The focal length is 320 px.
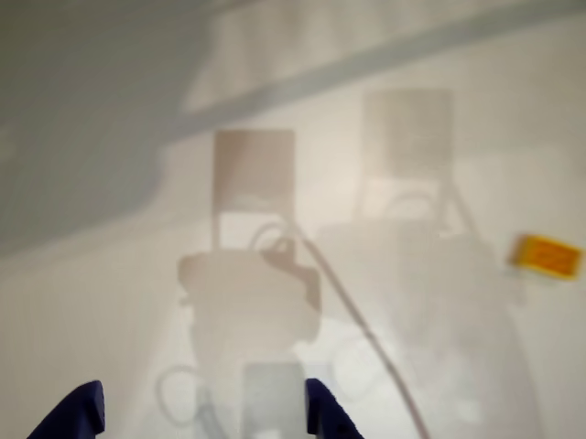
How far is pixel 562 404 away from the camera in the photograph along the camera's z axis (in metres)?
0.175

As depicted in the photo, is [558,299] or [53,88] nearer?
[558,299]

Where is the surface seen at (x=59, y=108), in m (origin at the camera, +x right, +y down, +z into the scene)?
(-0.183, -0.091, 0.251)

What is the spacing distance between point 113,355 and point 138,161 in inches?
5.53

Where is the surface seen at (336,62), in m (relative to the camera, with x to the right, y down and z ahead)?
(0.030, -0.107, 0.211)

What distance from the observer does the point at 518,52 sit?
0.190 m

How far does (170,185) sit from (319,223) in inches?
4.33

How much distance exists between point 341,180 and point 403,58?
0.087 metres

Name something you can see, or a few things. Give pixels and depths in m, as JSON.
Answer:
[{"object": "smeared orange block", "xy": [548, 255], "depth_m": 0.181}]

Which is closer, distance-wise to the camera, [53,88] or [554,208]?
[554,208]

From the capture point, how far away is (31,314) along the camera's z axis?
0.795 feet

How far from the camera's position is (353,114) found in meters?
0.207

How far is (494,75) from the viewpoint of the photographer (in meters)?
0.192

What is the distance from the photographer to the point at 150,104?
235 mm

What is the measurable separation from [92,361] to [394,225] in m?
0.231

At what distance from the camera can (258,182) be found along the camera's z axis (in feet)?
0.709

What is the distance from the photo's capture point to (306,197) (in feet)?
0.688
